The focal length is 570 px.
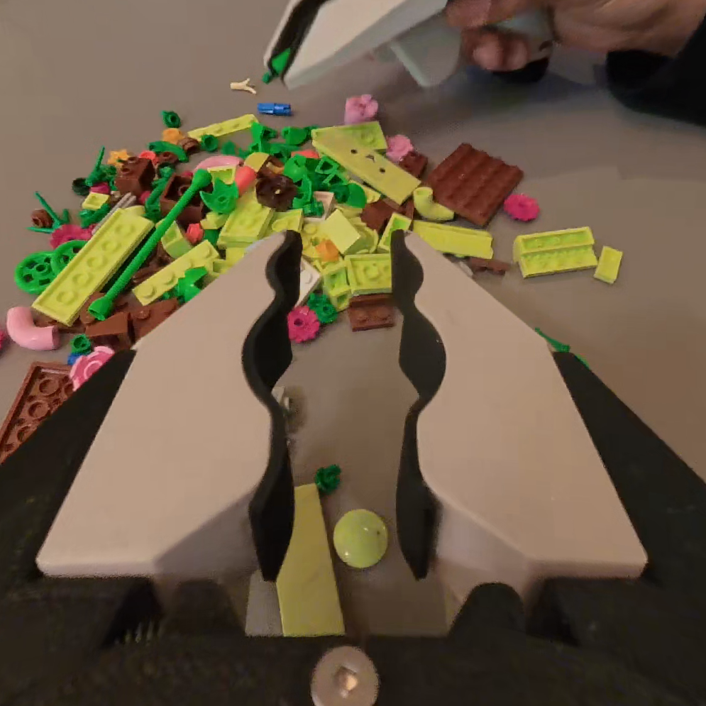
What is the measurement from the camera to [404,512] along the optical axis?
0.568 ft

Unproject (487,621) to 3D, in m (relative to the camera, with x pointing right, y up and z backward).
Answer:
(0.013, -0.027, -0.061)

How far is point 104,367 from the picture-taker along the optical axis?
0.09m

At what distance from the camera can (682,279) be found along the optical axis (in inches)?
9.26

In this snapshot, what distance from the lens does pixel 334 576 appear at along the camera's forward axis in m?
0.17

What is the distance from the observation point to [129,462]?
0.253ft

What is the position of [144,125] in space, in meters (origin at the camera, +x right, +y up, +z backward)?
(-0.097, 0.106, -0.254)

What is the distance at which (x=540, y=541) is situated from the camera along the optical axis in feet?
0.23

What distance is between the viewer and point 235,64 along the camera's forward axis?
283mm

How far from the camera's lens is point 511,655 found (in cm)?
5.5

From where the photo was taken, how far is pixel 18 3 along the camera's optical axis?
0.29m
